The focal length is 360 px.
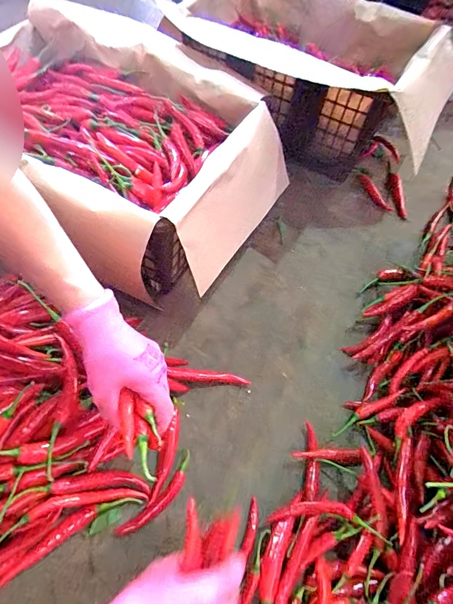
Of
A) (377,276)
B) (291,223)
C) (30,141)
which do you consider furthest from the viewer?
(291,223)

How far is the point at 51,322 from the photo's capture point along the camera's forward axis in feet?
1.69

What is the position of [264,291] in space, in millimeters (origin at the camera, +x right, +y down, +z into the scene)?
(69, -20, 637)

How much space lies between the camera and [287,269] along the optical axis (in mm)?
664

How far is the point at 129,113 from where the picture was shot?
1.917 ft

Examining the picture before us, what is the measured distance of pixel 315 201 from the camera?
75.7 cm

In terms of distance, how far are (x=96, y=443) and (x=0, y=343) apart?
0.605ft

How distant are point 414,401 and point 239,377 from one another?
254mm

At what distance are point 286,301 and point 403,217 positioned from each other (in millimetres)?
346

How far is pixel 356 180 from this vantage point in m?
0.79

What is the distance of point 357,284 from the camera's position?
64.8cm

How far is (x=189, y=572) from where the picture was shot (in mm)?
325

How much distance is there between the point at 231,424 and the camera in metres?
0.51

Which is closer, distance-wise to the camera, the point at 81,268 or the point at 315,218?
the point at 81,268

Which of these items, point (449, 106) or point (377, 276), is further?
point (449, 106)

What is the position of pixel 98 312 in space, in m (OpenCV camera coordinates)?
(-0.130, 0.011, 0.363)

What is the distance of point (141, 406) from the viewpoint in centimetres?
36.6

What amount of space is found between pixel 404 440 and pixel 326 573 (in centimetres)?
18.8

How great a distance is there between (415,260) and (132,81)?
586 millimetres

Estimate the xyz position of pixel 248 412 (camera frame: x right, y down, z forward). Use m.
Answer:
(0.032, 0.162, 0.521)

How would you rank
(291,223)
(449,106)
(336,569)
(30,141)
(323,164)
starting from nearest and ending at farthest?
(336,569), (30,141), (291,223), (323,164), (449,106)

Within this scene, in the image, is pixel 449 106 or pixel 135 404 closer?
pixel 135 404

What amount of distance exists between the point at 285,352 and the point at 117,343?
29.8 cm
